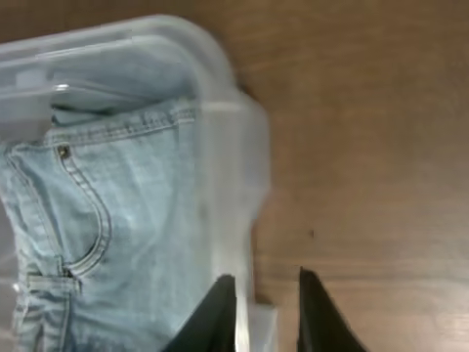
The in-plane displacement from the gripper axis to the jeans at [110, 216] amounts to 11.5 cm left and 6.4 cm down.
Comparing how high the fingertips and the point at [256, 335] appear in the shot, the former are higher.
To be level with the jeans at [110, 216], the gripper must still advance 14.3 cm.
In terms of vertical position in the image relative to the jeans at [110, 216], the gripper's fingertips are further down.
